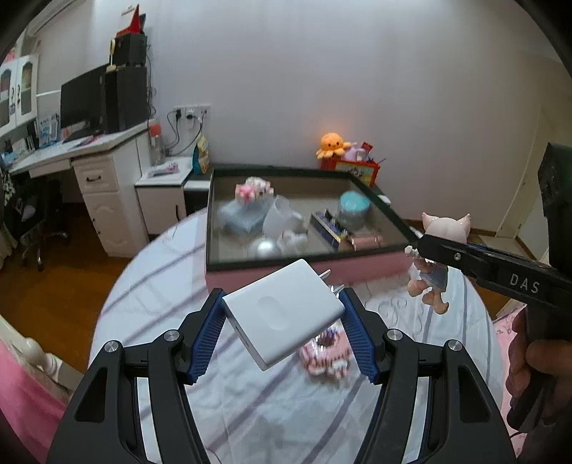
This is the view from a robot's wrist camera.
I'd like the distance from the camera to the white charger block at [282, 312]. Use a full sentence. Answer: The distance from the camera to the white charger block at [282, 312] is 0.095m.
I'm trying to figure out if the pink brick model at [327, 353] or pixel [459, 229] is closer to the camera. Which? Use a full sentence. Answer: Depth-wise, of the pink brick model at [327, 353] and pixel [459, 229], the nearer is pixel [459, 229].
Measure the white charger block at [282, 312] to the pink brick model at [327, 353], straight line. Use a full sentence. Answer: The direct distance between the white charger block at [282, 312] and the pink brick model at [327, 353] works out to 0.109m.
